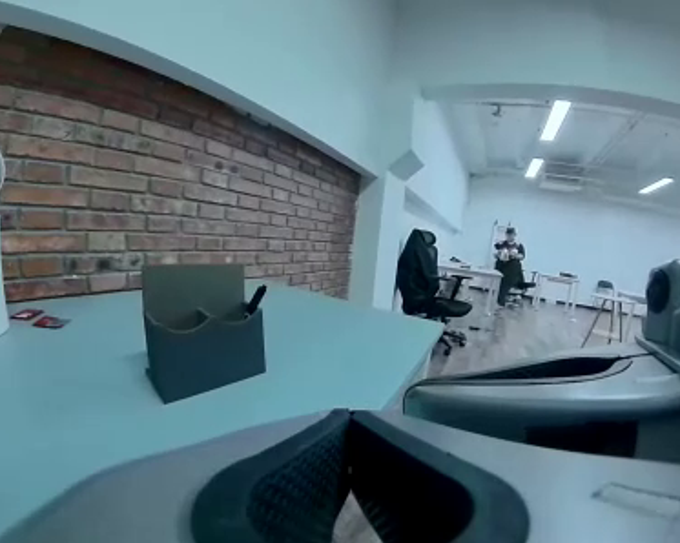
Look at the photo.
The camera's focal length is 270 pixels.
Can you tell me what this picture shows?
A robot gripper is in front of a pale table holding a dark desk organizer, with a brick wall on the left and a bright office-like room with chairs, tables and a person in the background.
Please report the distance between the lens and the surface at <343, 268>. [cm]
180.8 cm.
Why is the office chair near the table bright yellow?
It isn't yellow; it's black.
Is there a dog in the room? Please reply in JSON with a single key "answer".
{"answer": "no"}
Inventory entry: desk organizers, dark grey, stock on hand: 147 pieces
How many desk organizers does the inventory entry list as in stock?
147 pieces
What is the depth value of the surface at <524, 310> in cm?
427.8 cm.
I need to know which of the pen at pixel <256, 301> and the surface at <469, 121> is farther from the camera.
The surface at <469, 121>.
